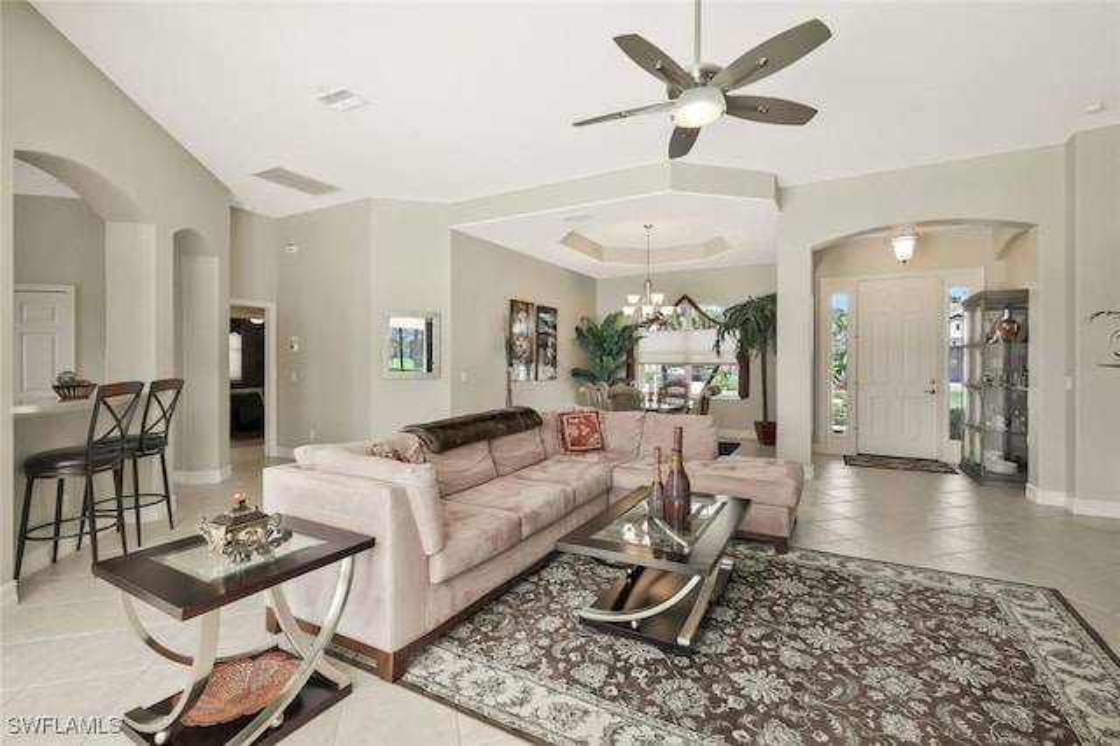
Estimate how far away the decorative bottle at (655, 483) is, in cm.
266.6
